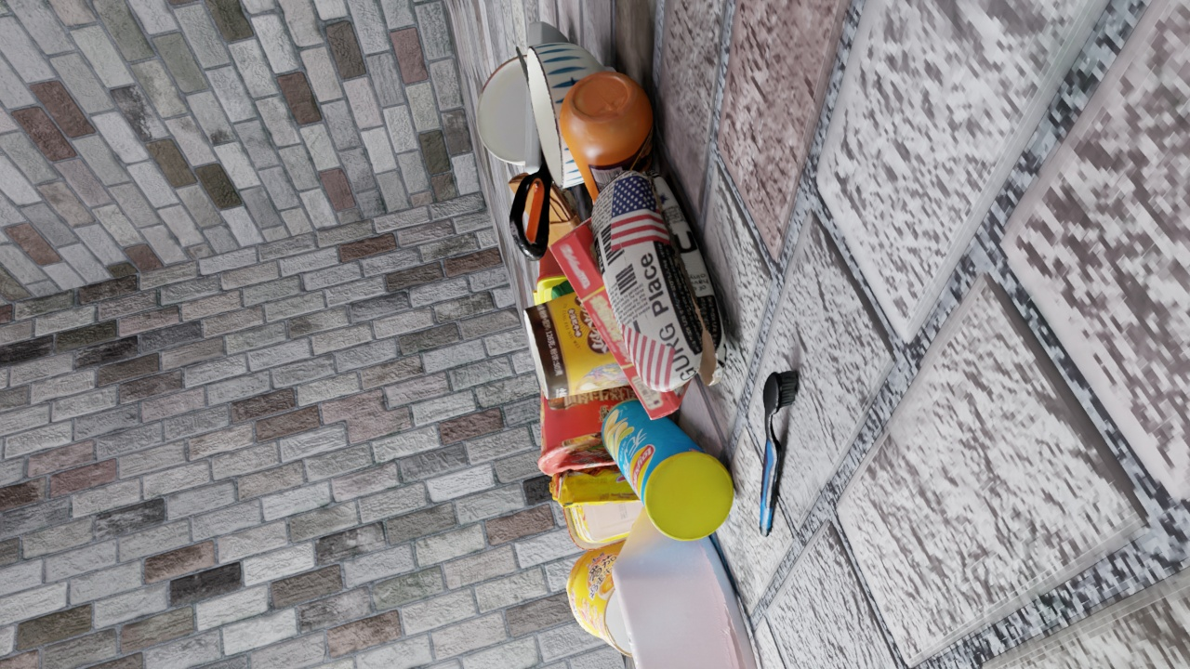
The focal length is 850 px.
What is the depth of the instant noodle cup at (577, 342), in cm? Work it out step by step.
Opposite edges: (567, 293), (593, 392)
Actual size across the line of sight ≈ 10.1 cm
Size in pixels = √((593 - 567)² + (392 - 293)²) = 102 px
Distance = focal length · actual size / size in pixels = 850 · 10.1 / 102 = 84.2 cm
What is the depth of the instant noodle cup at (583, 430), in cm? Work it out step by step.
Opposite edges: (540, 398), (635, 398)
Actual size across the line of sight ≈ 10.5 cm
Size in pixels = 635 - 540 = 95 px
Distance = focal length · actual size / size in pixels = 850 · 10.5 / 95 = 93.9 cm
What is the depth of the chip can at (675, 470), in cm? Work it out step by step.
Opposite edges: (624, 401), (709, 536)
Actual size across the line of sight ≈ 14.2 cm
Size in pixels = √((709 - 624)² + (536 - 401)²) = 160 px
Distance = focal length · actual size / size in pixels = 850 · 14.2 / 160 = 75.4 cm
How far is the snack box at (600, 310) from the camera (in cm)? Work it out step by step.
Opposite edges: (568, 232), (669, 414)
Actual size across the line of sight ≈ 16.0 cm
Size in pixels = √((669 - 568)² + (414 - 232)²) = 208 px
Distance = focal length · actual size / size in pixels = 850 · 16.0 / 208 = 65.4 cm
